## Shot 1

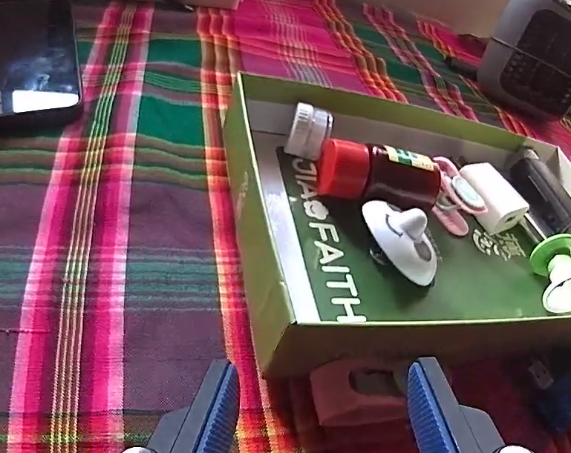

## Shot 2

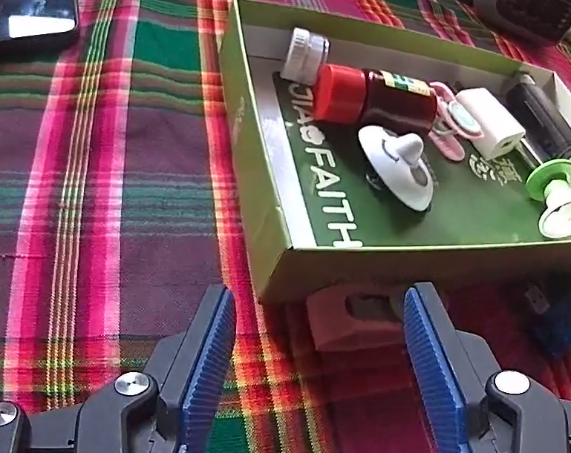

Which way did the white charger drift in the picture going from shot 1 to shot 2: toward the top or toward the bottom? Toward the top
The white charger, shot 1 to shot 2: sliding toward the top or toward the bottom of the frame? Toward the top
